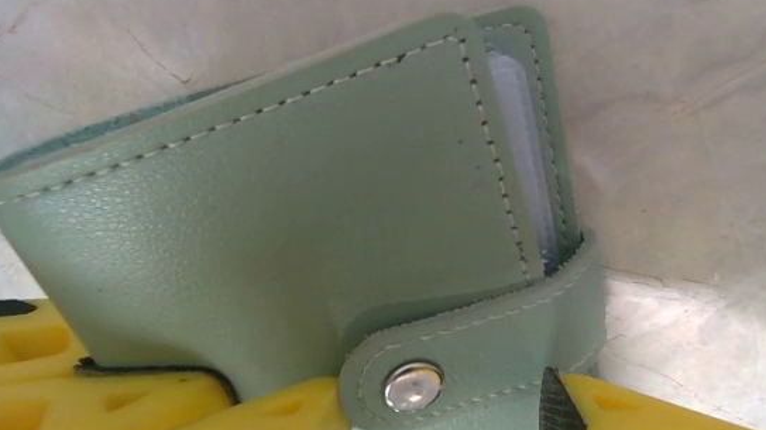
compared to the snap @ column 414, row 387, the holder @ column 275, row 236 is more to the left in this shot.
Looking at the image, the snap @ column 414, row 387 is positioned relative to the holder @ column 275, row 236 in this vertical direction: down.
